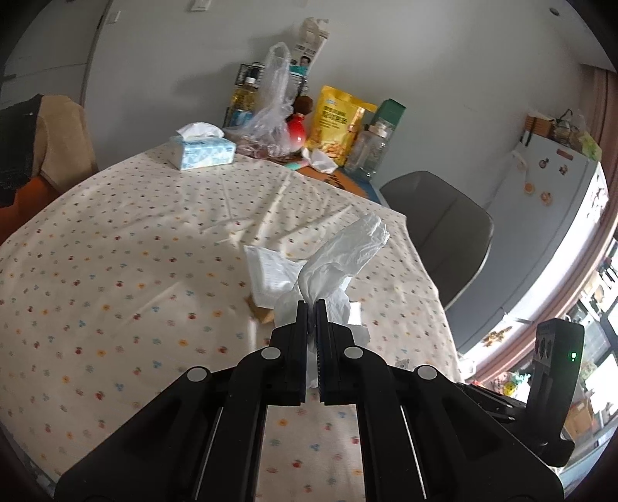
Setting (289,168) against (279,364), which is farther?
(289,168)

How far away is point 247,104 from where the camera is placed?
0.670 metres

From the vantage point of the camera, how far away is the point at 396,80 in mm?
804

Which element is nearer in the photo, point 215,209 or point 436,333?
point 436,333

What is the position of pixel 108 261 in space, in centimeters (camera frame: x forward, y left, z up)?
(19.9, 22.9, -1.6)

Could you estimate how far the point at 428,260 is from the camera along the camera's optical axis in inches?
30.59

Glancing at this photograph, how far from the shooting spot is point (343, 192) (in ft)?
2.020

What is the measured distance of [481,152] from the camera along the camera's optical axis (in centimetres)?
91.1

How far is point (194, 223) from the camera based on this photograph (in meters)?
0.310

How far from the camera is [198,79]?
84.0cm

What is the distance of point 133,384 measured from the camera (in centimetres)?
12.5

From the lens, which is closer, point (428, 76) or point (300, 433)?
point (300, 433)

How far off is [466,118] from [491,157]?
26.3 centimetres

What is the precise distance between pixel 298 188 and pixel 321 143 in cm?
33.7

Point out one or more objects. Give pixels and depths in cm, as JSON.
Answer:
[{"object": "crumpled white tissue", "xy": [340, 255], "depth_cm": 13.3}]

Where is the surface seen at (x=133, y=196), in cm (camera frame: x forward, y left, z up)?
(30.4, 28.7, 8.3)

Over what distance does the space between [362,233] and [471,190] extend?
49.53 inches

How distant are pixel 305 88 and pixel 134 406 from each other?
109.4 centimetres
